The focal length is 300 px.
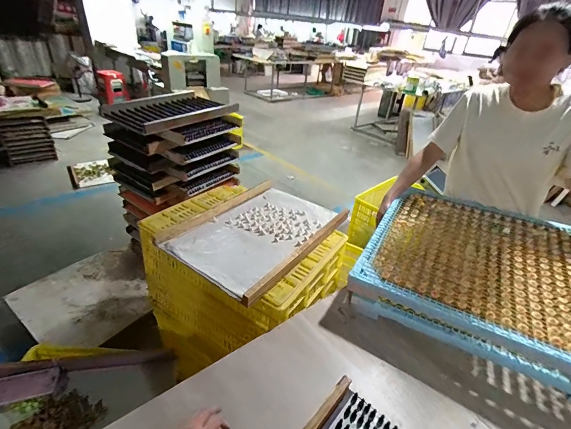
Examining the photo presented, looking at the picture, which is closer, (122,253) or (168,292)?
(168,292)

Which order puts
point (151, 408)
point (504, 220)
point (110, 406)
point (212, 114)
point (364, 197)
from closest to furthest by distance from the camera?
point (151, 408) < point (110, 406) < point (504, 220) < point (212, 114) < point (364, 197)

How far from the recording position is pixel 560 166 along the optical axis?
0.960 meters

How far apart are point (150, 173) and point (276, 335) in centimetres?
92.0

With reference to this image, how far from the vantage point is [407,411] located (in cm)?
66.1

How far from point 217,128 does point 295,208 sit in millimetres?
596

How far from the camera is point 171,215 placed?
1099 millimetres

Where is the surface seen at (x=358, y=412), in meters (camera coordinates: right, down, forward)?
(0.154, 0.418, 0.645)

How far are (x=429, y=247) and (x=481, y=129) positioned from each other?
1.523ft

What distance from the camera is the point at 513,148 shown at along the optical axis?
1016 millimetres

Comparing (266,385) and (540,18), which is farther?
(540,18)

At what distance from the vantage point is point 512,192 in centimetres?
106.1

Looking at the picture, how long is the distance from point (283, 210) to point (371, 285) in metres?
0.464

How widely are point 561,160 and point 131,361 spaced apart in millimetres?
1520

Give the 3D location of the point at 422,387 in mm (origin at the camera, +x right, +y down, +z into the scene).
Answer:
(329, 418, 734)

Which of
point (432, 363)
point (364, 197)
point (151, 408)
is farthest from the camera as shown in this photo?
point (364, 197)

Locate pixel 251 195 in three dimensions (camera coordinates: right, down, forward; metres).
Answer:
(-0.138, -0.076, 1.226)

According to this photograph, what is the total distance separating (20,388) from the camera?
2.819 ft

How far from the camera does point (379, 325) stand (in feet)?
2.789

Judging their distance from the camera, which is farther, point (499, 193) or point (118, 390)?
point (499, 193)

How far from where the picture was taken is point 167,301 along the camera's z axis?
1.151m

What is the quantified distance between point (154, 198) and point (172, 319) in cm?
54.8

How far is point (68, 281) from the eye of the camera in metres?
1.507
